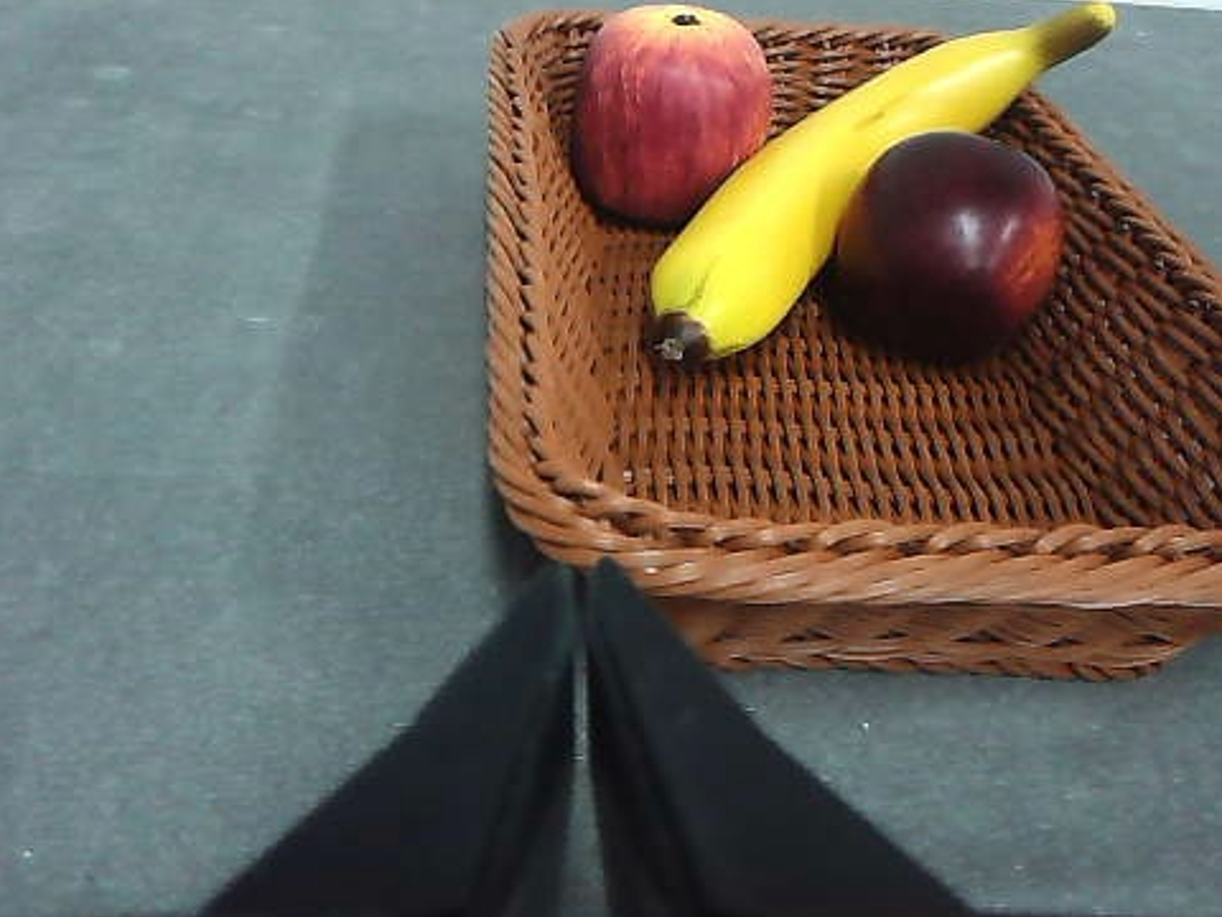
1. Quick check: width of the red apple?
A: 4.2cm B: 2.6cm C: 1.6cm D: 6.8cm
D
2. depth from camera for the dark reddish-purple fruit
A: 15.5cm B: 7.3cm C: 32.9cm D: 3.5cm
C
